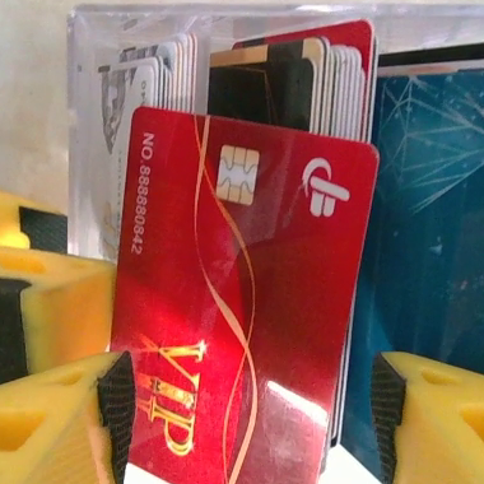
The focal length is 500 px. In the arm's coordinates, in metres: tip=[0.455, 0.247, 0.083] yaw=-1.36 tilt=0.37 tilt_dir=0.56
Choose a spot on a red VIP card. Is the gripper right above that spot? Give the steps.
Red VIP card: pixel (237, 297)
Spot straight below the gripper: (257, 358)
Gap right in the picture ≈ -0.004 m
Gap up in the picture ≈ 0.012 m
Picture right, in the arm's axes = (cos(yaw), sin(yaw)) = (cos(-1.36), sin(-1.36)) = (0.209, -0.978)
Picture up, in the arm's axes = (-sin(yaw), cos(yaw)) = (0.978, 0.209)
Move = gap right × picture right + gap up × picture up = -0.004 × (0.209, -0.978) + 0.012 × (0.978, 0.209) = (0.011, 0.006) m
Target = tip + move = (0.455, 0.247) + (0.011, 0.006) = (0.466, 0.253) m
Distance to move = √(0.011² + 0.006²) = 0.013 m
Lined up (within 0.02 m)? 0.013 < 0.02, so yes
